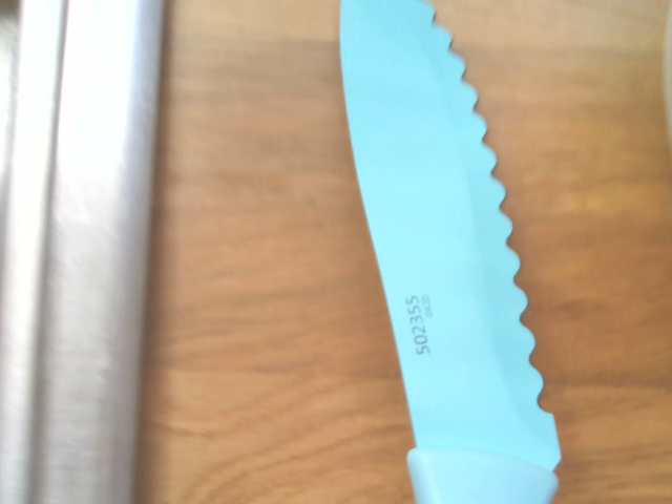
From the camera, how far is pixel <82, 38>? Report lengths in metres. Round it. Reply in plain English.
The distance from the camera to pixel <82, 38> is 0.18 m.
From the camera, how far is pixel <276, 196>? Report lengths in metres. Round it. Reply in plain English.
The distance from the camera to pixel <276, 196> is 0.18 m.
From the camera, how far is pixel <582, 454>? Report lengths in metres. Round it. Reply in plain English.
The distance from the camera to pixel <582, 454> is 0.18 m.
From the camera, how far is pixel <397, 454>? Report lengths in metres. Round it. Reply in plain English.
The distance from the camera to pixel <397, 454> is 0.18 m.
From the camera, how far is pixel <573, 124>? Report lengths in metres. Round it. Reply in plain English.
The distance from the camera to pixel <573, 124> is 0.19 m.
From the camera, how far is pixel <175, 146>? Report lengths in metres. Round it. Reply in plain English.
The distance from the camera to pixel <175, 146> is 0.18 m.
